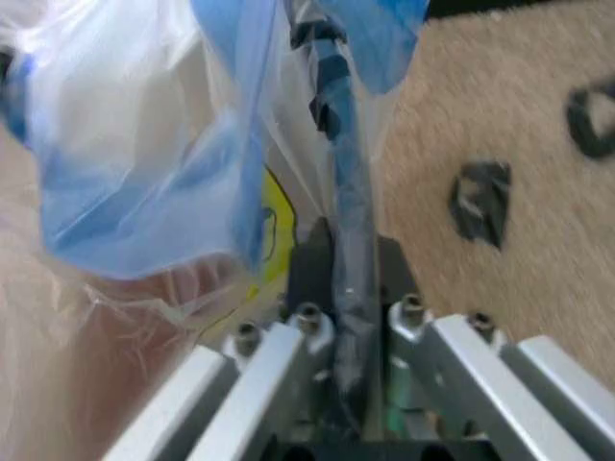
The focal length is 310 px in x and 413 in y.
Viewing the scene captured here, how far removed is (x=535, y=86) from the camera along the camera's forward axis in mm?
312

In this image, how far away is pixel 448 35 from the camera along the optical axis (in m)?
0.36

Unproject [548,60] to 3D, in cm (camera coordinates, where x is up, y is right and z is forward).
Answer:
(13.2, 24.7, 31.3)

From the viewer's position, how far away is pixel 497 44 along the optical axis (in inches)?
13.18

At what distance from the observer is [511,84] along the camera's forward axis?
321 mm

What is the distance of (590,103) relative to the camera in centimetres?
29.2

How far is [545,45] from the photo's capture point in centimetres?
31.8

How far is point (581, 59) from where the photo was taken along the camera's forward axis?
303 millimetres

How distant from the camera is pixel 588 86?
295mm

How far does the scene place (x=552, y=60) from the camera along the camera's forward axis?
0.31 meters
